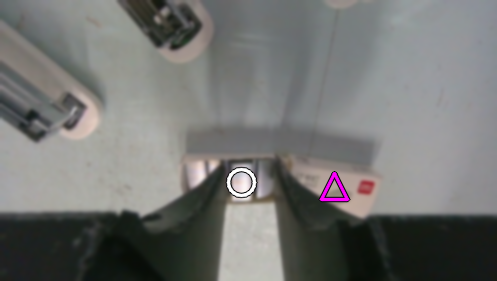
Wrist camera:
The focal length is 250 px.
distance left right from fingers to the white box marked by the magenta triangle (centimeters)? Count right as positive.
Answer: 5.0
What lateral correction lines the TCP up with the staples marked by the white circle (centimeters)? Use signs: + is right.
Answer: -0.5
